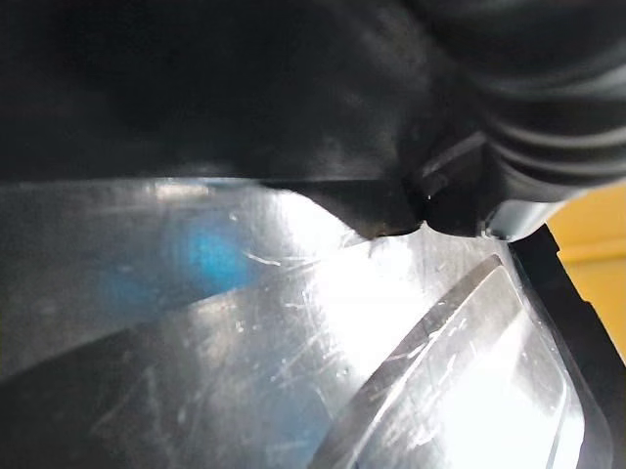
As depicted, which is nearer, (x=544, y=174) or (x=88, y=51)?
(x=88, y=51)

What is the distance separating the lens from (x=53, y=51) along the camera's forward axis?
0.04 metres

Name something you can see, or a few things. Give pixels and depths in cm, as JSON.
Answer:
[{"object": "housing", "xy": [293, 322], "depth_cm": 8.5}]

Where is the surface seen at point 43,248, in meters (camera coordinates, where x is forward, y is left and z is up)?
(0.055, 0.051, -0.001)

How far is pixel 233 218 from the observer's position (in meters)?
0.08

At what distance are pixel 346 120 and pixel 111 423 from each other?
8.3 cm

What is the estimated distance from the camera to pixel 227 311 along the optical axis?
7.3 cm

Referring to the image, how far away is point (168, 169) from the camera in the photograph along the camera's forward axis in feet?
0.23

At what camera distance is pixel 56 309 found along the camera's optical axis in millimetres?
54

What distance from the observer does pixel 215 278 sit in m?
0.07

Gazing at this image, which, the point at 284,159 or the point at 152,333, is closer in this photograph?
the point at 152,333

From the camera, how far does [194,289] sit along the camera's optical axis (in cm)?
6.9

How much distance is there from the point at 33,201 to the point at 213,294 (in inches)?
1.51

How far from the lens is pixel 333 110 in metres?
0.07

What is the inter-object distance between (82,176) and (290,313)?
57mm

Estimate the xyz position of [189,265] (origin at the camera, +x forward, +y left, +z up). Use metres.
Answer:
(0.070, 0.031, -0.005)

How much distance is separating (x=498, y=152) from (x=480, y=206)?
2.7 centimetres
